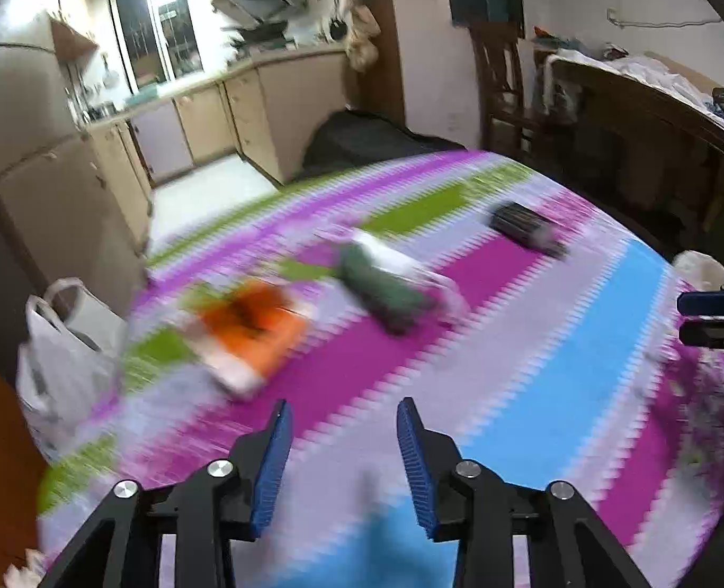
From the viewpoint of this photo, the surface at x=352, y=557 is 12.4 centimetres away.
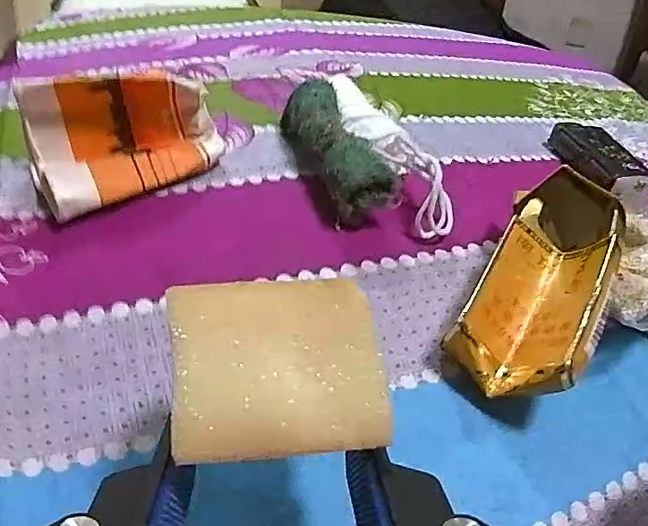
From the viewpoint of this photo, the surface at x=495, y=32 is 131.7 centimetres away.
